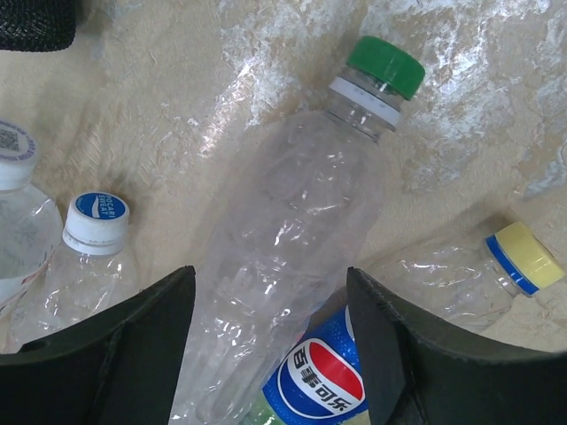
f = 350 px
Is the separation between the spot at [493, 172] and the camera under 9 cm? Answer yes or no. no
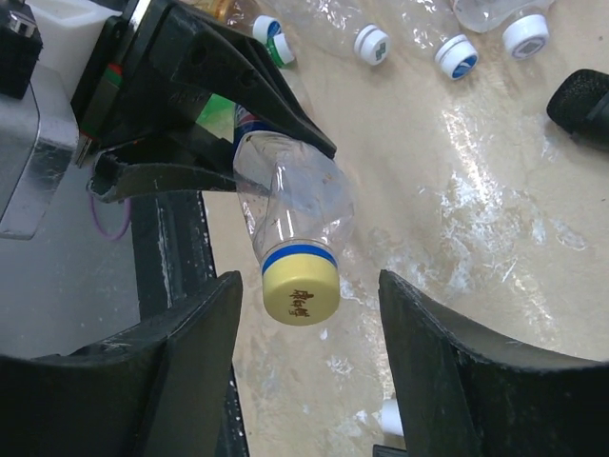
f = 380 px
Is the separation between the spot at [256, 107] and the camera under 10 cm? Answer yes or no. no
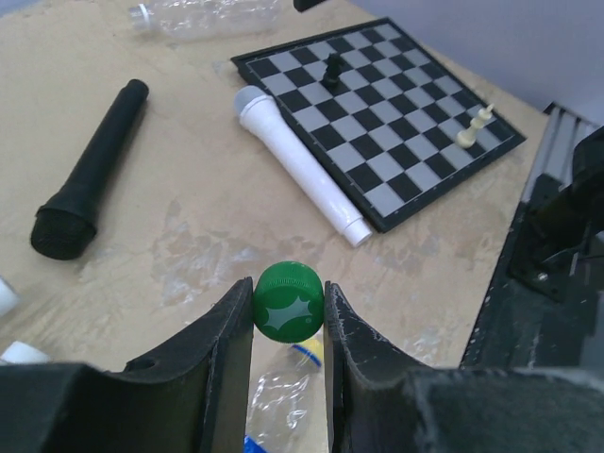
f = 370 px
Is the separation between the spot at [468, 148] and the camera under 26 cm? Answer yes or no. no
